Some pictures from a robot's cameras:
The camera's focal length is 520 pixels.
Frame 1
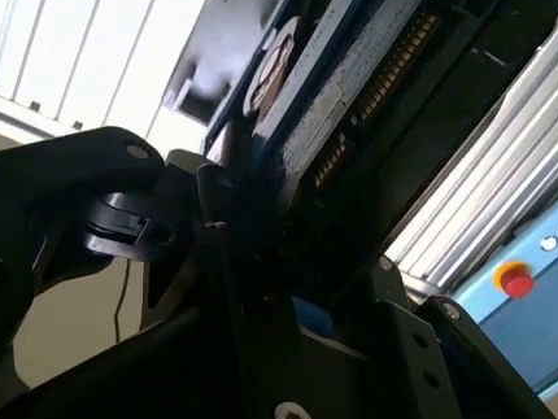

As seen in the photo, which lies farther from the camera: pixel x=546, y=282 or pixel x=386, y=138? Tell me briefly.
That's pixel x=546, y=282.
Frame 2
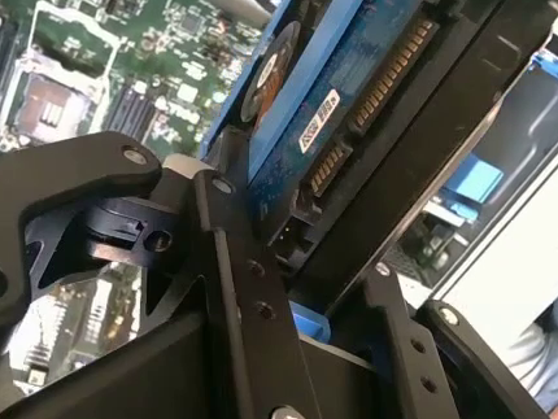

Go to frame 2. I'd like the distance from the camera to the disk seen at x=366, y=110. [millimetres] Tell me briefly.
Around 104 mm.
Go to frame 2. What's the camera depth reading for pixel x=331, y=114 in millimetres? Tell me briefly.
Pixel x=331, y=114 sits about 111 mm away.
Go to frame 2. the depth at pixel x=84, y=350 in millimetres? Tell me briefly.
I'd say 436 mm.
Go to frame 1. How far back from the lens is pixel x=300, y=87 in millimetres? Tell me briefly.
About 131 mm from the camera.
